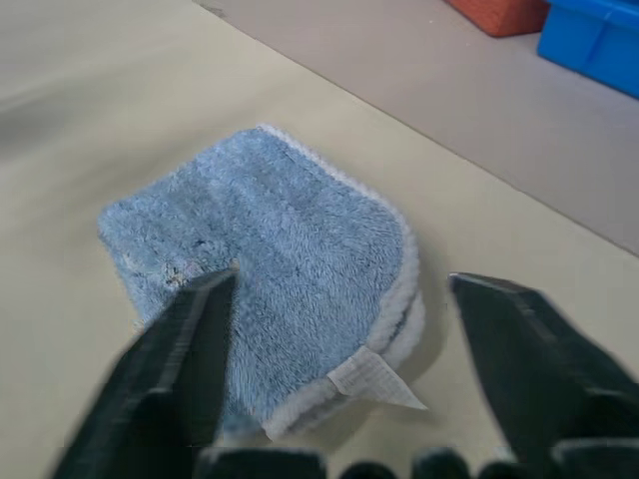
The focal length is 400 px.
Would you say the towel near (270, 249) lies more than 13 cm from where the camera is? True or false? Not visible? Then just say 'absent'.
Answer: true
The spot at pixel (221, 231) is how far from the spot at pixel (353, 223)? [cm]
Answer: 6.4 cm
From where this photo was taken, how far away is the spot at pixel (367, 326)? [cm]
Answer: 15.7 cm
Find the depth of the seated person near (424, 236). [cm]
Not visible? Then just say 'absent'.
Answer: absent
